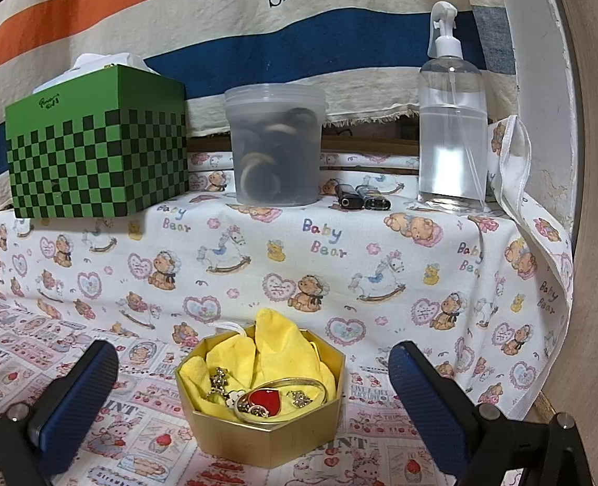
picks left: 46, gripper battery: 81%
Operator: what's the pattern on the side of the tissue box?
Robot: black and green checks
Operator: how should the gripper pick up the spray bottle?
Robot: grip the body, keep upright, avoid the trigger
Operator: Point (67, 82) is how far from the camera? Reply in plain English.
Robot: From the look of it, point (67, 82) is 8 inches from the camera.
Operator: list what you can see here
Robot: A tissue box, a translucent plastic tub, a clear spray bottle, a small dark item on the shelf, and a gold box with yellow cloth and jewelry.
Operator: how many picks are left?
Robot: 46 picks
